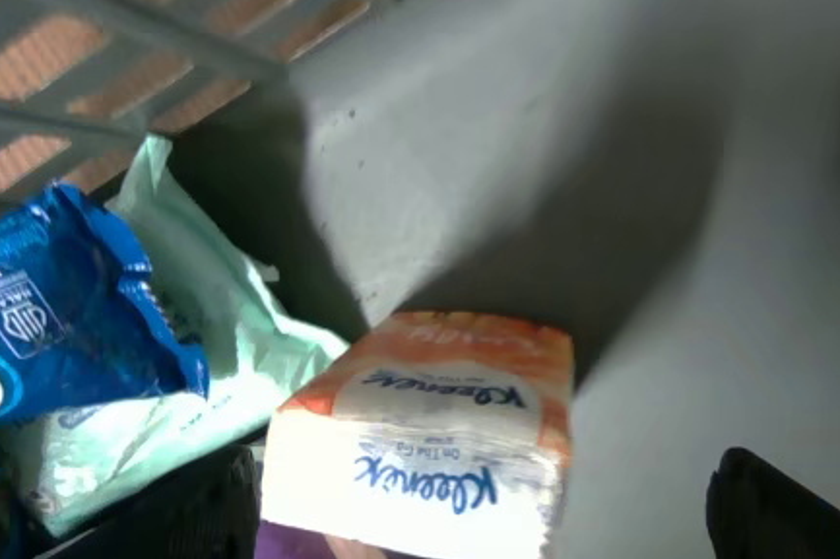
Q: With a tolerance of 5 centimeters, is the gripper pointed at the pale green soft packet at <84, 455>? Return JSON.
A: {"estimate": false}
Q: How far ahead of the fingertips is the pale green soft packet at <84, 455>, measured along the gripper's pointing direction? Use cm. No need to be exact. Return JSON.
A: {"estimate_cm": 6}
